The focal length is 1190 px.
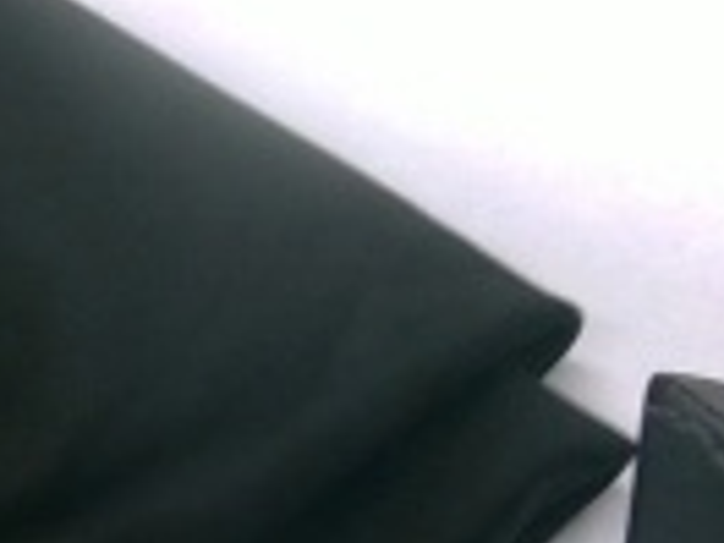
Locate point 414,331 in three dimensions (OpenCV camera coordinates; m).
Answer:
(0.005, 0.007, 0.134)

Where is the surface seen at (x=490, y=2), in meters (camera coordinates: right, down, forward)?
(0.019, -0.042, 0.198)

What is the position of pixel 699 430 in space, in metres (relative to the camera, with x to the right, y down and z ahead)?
(0.024, 0.012, 0.092)

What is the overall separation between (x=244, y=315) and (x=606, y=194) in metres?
0.060

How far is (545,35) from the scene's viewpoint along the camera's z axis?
193mm

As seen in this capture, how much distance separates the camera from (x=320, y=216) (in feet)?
0.492

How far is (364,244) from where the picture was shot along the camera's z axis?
14.6 centimetres

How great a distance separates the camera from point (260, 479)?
0.389 ft

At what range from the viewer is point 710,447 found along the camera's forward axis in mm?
91

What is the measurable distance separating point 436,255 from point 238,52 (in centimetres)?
6.2

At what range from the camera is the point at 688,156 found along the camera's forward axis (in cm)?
17.8

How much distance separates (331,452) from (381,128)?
0.070m

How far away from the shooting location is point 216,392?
0.128 m

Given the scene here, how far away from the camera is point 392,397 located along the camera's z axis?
0.126 metres

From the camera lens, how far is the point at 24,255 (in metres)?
0.144
